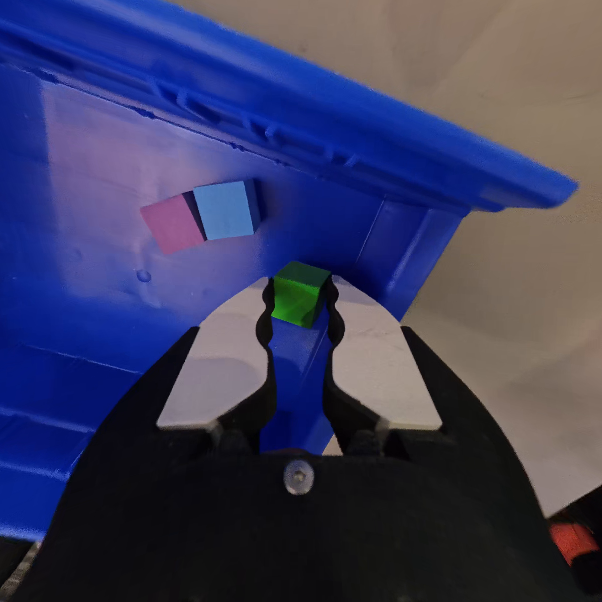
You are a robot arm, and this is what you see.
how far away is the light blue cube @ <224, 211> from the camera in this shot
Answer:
12.2cm
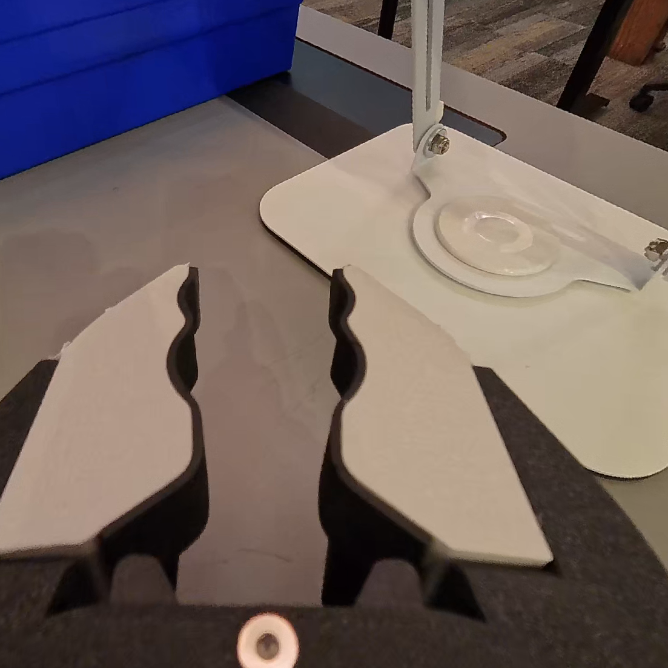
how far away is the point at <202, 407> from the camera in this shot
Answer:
19.8cm
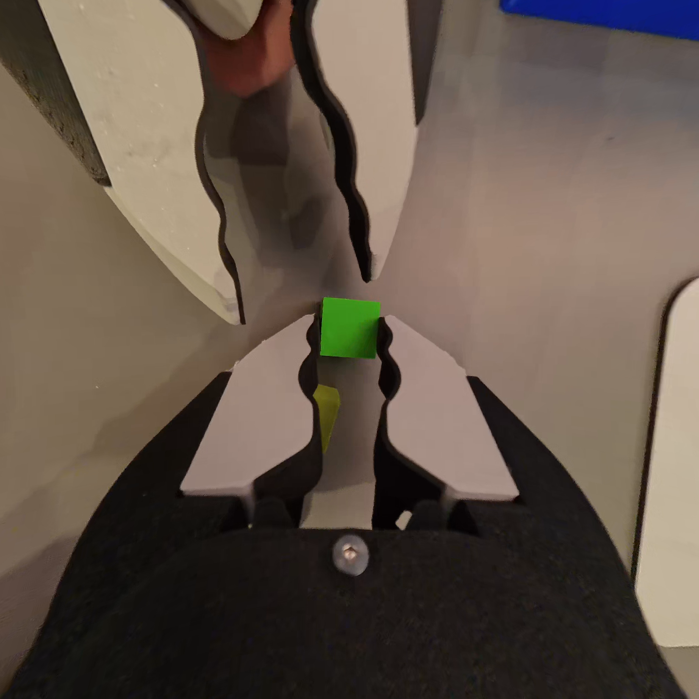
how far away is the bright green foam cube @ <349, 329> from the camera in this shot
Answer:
13.2cm
